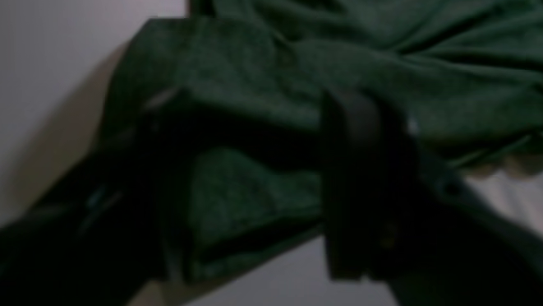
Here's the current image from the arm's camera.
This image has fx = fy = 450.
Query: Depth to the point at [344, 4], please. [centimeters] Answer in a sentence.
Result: The range from the camera to the point at [344, 4] is 22.9 cm.
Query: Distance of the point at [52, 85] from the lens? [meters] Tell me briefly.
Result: The point at [52, 85] is at a depth of 0.168 m.
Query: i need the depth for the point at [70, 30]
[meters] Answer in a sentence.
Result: The range from the camera to the point at [70, 30] is 0.176 m.
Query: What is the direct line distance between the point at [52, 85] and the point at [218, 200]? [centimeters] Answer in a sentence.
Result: The actual distance between the point at [52, 85] and the point at [218, 200] is close to 7.6 cm.
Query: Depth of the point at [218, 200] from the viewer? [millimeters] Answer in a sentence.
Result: The point at [218, 200] lies at roughly 177 mm from the camera.
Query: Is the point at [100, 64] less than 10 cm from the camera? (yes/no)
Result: No
